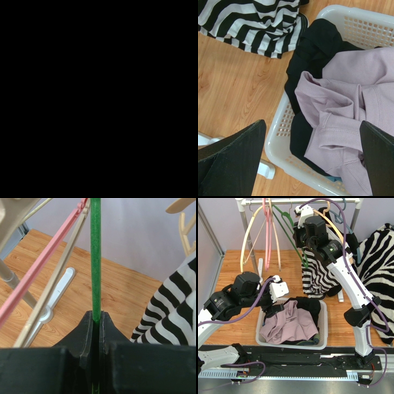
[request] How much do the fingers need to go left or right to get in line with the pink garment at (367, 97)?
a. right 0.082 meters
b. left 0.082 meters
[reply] a
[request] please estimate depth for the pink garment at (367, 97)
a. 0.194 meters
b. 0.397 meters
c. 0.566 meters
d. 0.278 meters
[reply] d
